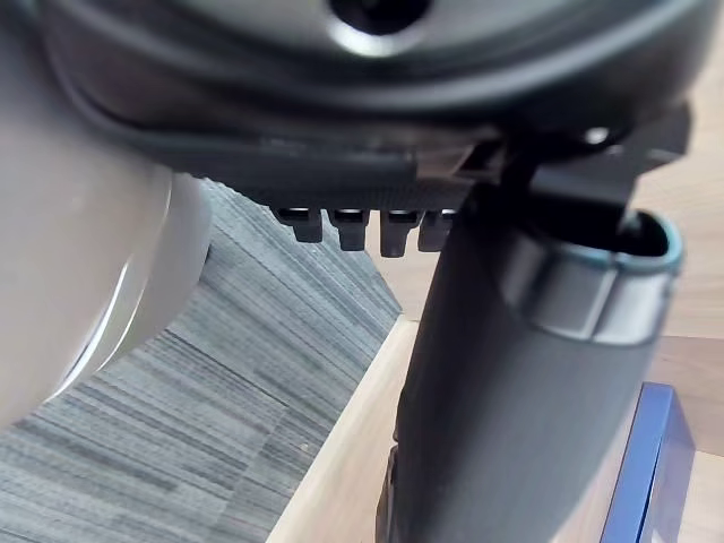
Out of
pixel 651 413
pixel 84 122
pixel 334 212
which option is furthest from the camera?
pixel 651 413

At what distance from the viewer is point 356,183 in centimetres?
6.6

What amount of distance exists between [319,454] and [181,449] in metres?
0.259

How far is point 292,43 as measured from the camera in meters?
0.038

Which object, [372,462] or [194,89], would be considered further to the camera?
[372,462]

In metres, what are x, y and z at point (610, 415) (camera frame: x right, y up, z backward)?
(0.032, -0.017, -0.045)

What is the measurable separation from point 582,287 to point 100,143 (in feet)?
0.323

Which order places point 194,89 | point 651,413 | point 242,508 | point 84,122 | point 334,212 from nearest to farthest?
point 194,89
point 84,122
point 334,212
point 651,413
point 242,508

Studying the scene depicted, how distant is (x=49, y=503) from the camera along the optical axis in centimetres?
44.6

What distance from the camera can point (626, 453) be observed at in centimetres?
46.4

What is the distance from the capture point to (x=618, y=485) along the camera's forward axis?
0.450 m

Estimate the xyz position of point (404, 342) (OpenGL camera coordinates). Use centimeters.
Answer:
(6.3, -12.2, -76.4)

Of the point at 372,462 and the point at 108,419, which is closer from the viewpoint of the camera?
the point at 108,419

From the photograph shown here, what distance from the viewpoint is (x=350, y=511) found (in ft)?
2.169

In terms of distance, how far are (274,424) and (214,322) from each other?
226 millimetres

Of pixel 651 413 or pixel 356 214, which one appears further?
pixel 651 413

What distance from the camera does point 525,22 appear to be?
0.035m

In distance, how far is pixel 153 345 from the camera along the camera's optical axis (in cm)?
52.4

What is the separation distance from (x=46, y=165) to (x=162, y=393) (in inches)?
22.47

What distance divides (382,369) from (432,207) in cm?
68.2

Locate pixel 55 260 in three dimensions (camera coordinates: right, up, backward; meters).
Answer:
(-0.073, 0.006, -0.076)

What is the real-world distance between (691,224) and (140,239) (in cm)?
42.0

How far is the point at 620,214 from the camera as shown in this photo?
44mm
